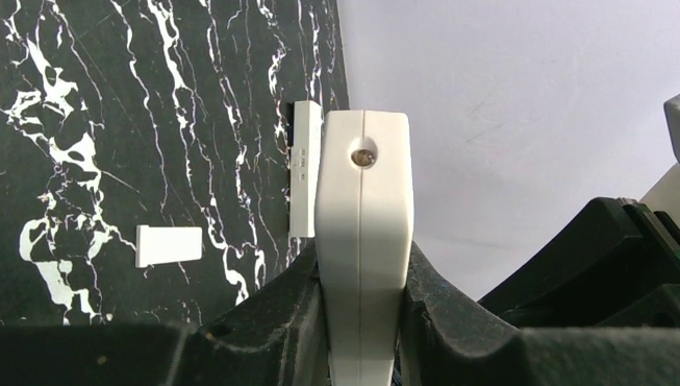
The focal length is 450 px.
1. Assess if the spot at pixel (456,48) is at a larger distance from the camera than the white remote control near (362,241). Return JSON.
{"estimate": true}
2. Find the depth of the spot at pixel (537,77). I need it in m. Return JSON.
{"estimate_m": 0.668}
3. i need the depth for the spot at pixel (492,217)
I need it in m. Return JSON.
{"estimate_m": 0.762}
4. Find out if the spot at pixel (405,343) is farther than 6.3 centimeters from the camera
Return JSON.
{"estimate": true}
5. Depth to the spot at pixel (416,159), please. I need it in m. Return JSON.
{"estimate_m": 0.778}
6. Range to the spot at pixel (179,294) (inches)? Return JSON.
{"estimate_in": 13.0}
